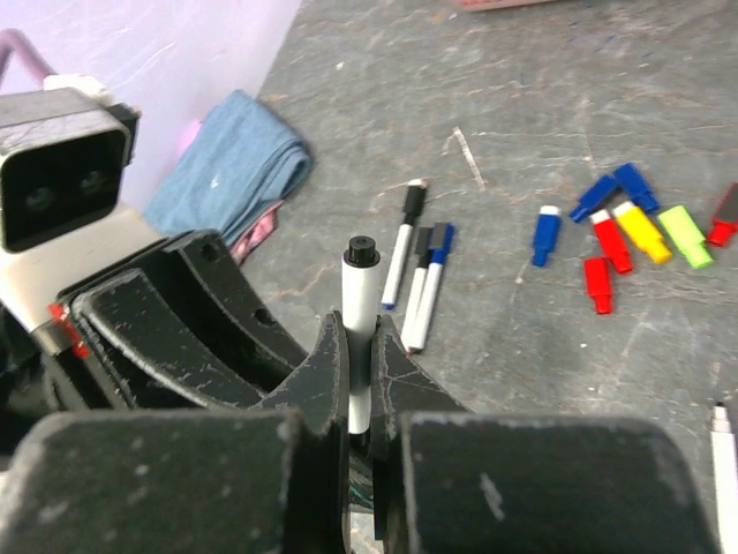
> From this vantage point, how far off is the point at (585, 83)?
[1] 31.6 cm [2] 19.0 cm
1
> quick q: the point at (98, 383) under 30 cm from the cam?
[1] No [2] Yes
2
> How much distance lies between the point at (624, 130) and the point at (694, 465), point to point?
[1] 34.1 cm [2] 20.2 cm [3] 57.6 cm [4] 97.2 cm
2
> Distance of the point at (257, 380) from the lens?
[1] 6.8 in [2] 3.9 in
1
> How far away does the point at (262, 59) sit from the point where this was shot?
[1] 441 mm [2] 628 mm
2
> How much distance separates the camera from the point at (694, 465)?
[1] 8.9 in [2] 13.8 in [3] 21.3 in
1
